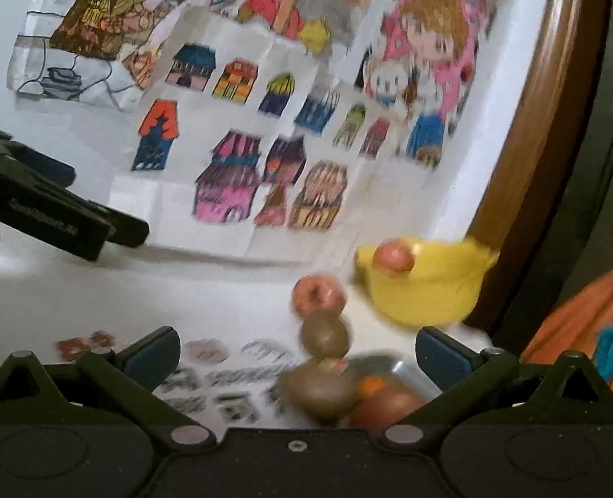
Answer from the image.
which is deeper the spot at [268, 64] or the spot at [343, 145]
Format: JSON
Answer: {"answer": "spot at [343, 145]"}
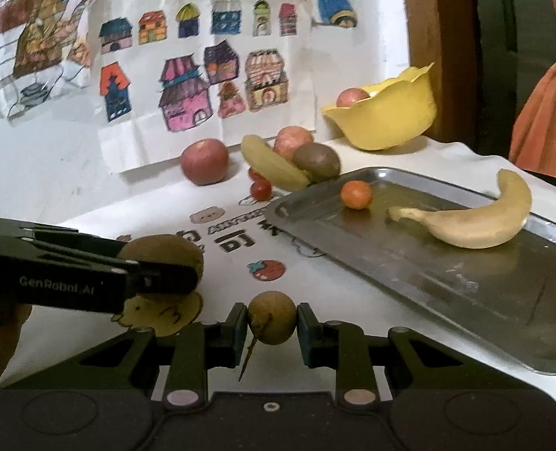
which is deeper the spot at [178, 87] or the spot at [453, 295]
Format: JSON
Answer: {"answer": "spot at [178, 87]"}
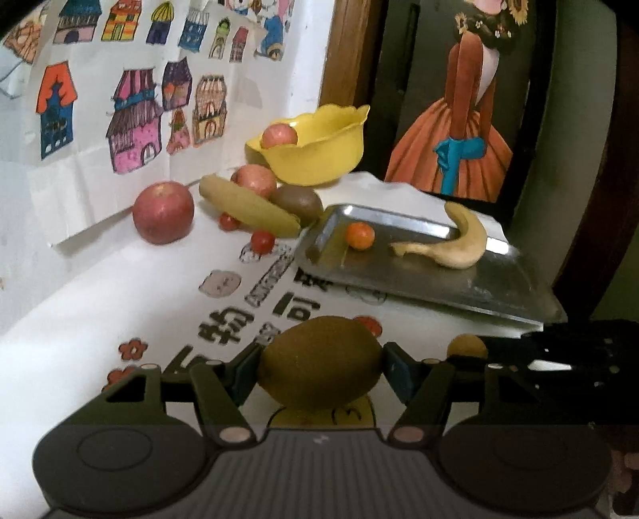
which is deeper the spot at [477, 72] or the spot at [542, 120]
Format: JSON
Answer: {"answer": "spot at [542, 120]"}
